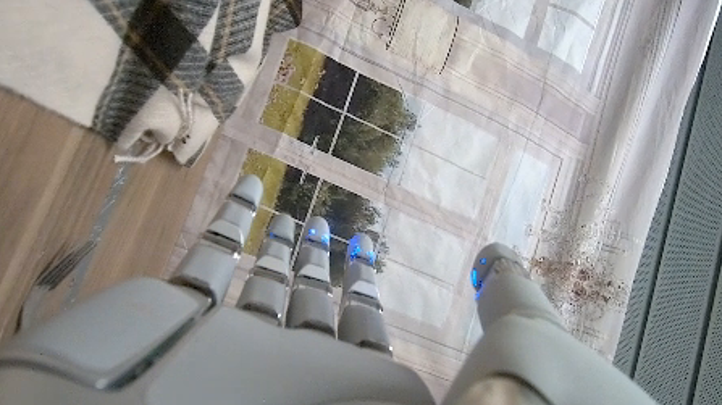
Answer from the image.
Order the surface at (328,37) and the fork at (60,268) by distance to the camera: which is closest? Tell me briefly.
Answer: The fork at (60,268) is in front.
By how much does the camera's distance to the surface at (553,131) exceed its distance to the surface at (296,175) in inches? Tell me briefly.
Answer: The surface at (553,131) is farther by 4.9 in.
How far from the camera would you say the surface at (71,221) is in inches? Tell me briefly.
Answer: It's 10.2 in away.
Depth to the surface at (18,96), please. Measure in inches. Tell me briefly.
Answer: Maybe 7.1 in.
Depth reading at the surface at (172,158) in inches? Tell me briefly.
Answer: Somewhere near 16.1 in.
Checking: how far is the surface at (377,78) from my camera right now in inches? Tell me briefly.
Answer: It's about 26.2 in away.
